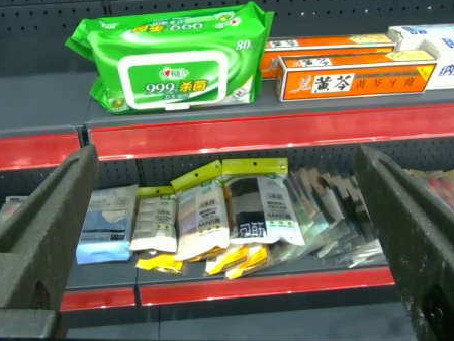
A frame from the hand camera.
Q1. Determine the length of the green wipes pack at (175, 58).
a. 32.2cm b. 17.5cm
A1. b

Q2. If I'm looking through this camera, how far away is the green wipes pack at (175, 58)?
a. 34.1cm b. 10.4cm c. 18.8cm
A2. a

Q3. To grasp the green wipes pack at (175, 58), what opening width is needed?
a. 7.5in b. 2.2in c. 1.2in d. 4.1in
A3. d

